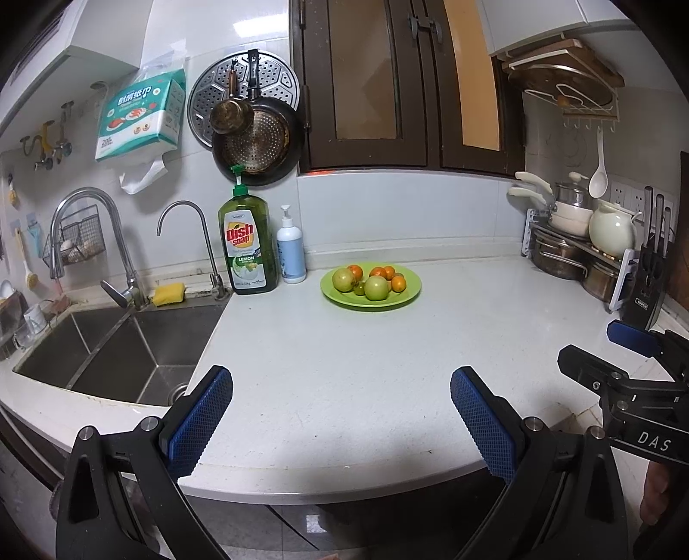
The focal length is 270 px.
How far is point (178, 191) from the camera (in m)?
0.576
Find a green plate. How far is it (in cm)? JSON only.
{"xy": [409, 296], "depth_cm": 51.2}
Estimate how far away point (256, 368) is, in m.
0.376
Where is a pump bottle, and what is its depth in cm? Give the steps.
Location: (291, 245)
Edge pixels: (276, 245), (303, 242)
Size in the image = √((303 − 276)² + (245 − 242)²) = 27 px
Real size ≈ 6.1 cm
Depth = focal length × real size ÷ size in the image = 270 × 6.1 ÷ 27 = 61.0 cm
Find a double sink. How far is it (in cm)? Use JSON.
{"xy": [117, 343], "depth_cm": 49.7}
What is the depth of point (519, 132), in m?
0.632
